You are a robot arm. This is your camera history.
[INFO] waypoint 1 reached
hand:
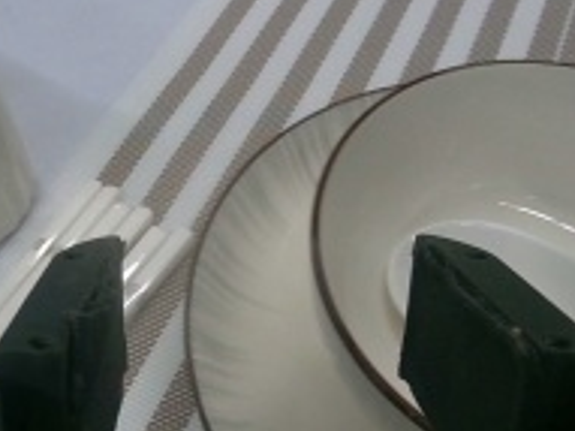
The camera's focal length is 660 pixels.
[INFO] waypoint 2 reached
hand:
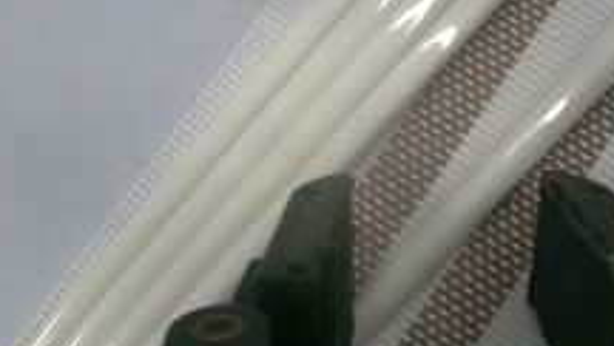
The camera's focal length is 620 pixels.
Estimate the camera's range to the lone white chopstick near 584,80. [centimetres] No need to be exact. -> 11
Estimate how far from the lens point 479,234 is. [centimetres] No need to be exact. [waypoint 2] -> 11
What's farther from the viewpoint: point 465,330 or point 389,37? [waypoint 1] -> point 389,37
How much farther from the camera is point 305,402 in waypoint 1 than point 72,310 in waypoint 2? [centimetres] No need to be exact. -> 8
